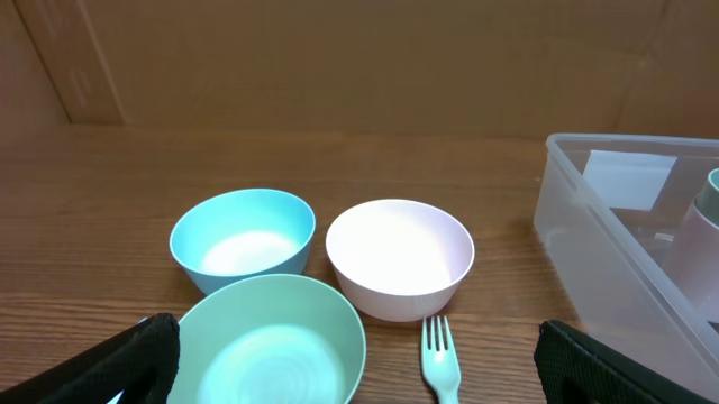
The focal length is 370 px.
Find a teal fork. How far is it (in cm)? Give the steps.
Pixel: (440, 364)
Endpoints: (421, 360), (457, 360)
Span in the image = 457 - 421 = 36 px
Actual span: about 2.4 cm
Distance = focal length * actual span / span in the image = 370 * 2.4 / 36 = 24.7 cm
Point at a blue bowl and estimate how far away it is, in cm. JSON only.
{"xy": [240, 237], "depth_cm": 36.0}
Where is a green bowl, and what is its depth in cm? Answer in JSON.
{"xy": [273, 342], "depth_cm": 26.3}
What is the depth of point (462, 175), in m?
0.484
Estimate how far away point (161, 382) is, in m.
0.087
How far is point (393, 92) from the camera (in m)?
0.559
